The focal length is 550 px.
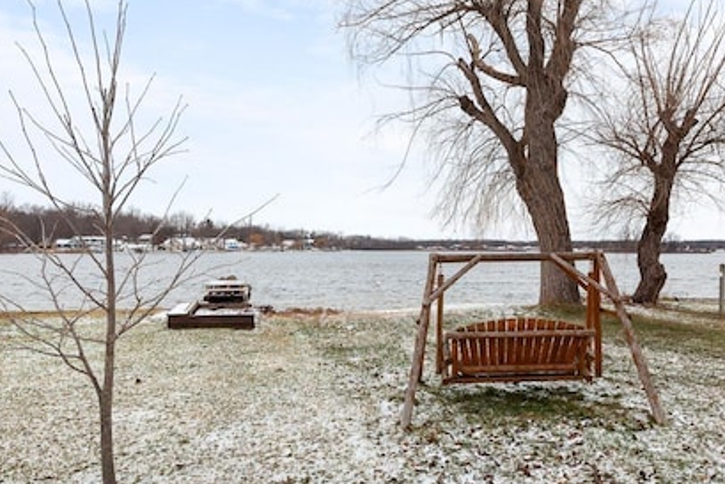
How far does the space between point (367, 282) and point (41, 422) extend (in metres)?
43.9

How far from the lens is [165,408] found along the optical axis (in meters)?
6.41

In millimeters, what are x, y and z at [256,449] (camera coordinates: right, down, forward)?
(-938, 1886, 5033)

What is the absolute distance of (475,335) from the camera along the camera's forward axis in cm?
550

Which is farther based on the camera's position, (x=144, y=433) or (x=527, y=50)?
(x=527, y=50)

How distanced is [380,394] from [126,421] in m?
2.69

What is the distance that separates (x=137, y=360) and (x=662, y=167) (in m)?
12.1

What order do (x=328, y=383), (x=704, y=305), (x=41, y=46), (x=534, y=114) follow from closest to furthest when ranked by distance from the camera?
(x=41, y=46)
(x=328, y=383)
(x=534, y=114)
(x=704, y=305)

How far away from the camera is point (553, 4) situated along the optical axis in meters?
11.9

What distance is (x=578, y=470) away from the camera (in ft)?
13.4

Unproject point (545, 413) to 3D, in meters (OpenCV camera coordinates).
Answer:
(1.90, 1.79, 5.40)

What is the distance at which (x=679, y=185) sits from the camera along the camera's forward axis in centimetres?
1405

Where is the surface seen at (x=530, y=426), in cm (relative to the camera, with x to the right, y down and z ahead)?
(165, 180, 508)

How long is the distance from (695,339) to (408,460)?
24.3 feet

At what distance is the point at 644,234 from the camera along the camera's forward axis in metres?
14.3

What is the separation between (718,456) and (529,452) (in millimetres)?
1607

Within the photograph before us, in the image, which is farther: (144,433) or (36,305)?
(36,305)

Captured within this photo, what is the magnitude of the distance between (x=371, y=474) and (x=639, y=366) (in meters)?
2.81

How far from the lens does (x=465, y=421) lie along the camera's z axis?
5.38 m

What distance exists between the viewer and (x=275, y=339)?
1082 centimetres

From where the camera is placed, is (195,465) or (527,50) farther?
(527,50)

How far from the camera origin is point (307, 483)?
4286mm

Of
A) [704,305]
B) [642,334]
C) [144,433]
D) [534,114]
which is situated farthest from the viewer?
[704,305]
